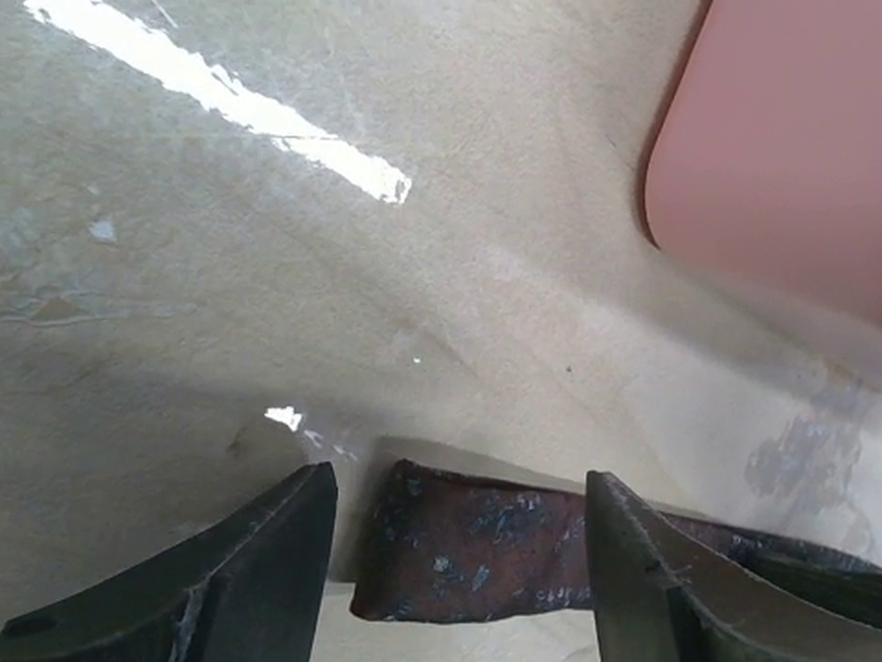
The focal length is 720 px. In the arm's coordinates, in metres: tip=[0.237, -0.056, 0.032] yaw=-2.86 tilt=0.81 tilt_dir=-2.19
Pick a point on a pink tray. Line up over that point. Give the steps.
Pink tray: pixel (871, 52)
Spot straight below the gripper: (393, 436)
Error right in the image ≈ 0.085 m
Error up in the image ≈ 0.084 m
Image right, in the arm's axes = (cos(yaw), sin(yaw)) = (cos(-2.86), sin(-2.86)) = (-0.961, -0.278)
Image up, in the arm's axes = (-sin(yaw), cos(yaw)) = (0.278, -0.961)
Move = error right × image right + error up × image up = 0.085 × (-0.961, -0.278) + 0.084 × (0.278, -0.961) = (-0.058, -0.104) m
New position = tip + move = (0.237, -0.056) + (-0.058, -0.104) = (0.179, -0.160) m
Length of the move = √((-0.058)² + (-0.104)²) = 0.119 m
Lined up before the move (within 0.02 m)? 0.119 ≥ 0.02, so no
